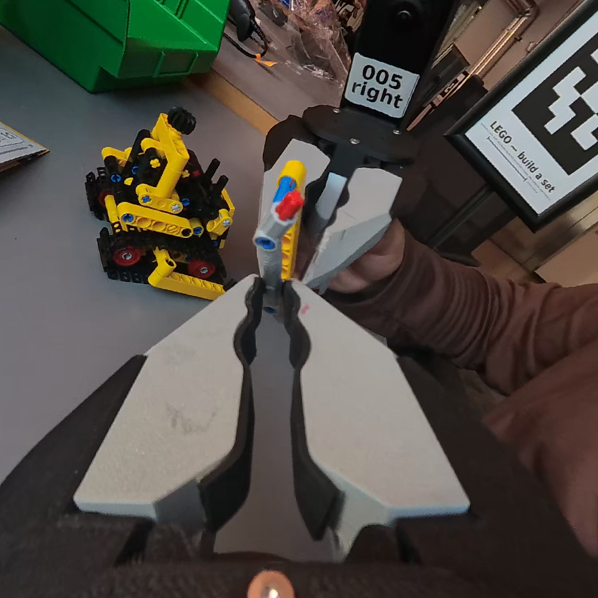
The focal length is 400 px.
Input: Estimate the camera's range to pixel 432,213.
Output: 43.4 inches
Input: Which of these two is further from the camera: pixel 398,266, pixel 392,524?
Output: pixel 398,266
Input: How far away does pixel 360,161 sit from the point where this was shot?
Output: 9.2 inches
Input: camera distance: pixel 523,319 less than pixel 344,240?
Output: nope
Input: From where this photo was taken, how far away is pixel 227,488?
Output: 2.7 inches
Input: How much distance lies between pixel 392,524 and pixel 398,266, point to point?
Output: 10.5 inches
